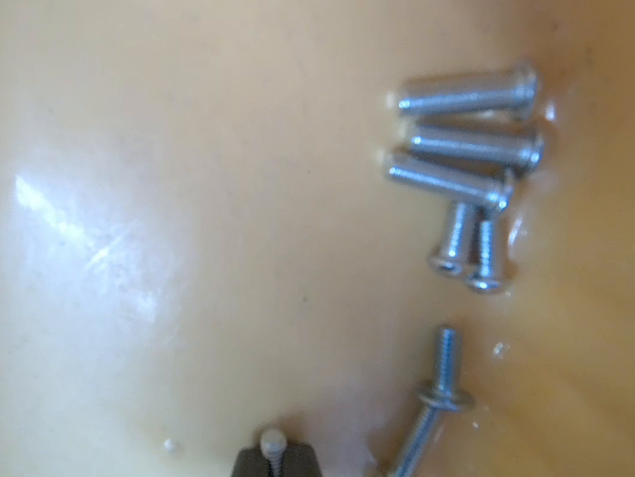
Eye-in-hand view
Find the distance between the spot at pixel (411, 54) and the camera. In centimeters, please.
Its depth is about 7.8 centimeters.

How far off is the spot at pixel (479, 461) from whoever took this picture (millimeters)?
Roughly 98 millimeters from the viewpoint.

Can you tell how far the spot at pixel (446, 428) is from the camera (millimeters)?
Approximately 99 millimeters.

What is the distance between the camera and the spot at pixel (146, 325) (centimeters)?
8.5 centimeters or so.

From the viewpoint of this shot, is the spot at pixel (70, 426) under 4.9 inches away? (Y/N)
Y

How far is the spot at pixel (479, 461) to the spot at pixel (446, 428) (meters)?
The distance is about 0.009 meters.

